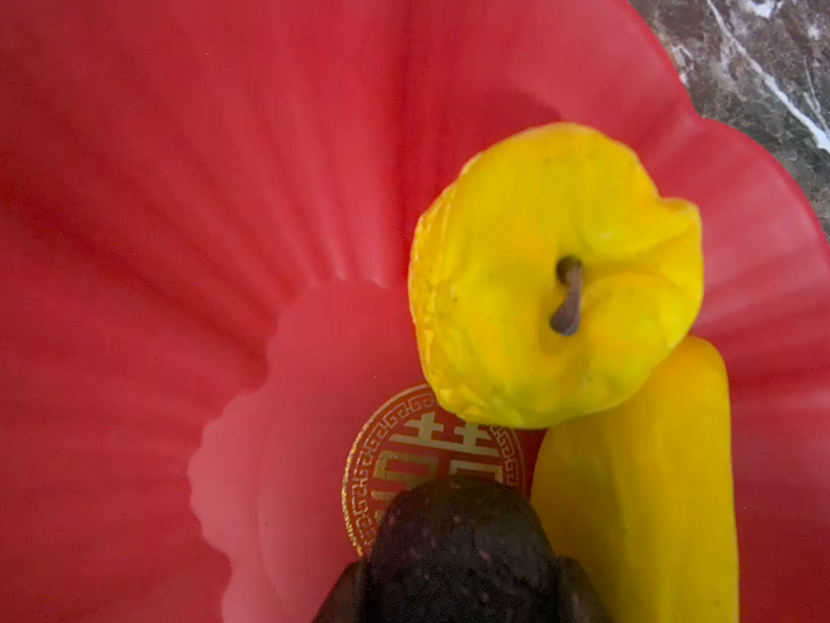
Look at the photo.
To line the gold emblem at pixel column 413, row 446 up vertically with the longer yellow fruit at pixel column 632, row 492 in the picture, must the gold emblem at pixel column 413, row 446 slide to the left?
No
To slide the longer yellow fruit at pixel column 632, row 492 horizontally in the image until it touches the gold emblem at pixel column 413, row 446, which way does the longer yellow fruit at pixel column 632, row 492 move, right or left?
Left
